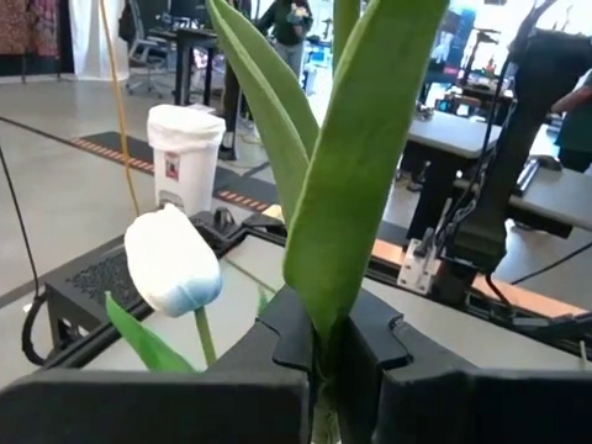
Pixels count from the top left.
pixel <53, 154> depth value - 2.9 metres.
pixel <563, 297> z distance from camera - 2.4 metres.
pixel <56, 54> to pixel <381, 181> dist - 5.6 metres.
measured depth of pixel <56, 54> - 4.5 metres.
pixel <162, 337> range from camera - 0.5 metres.
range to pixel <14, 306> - 1.5 metres.
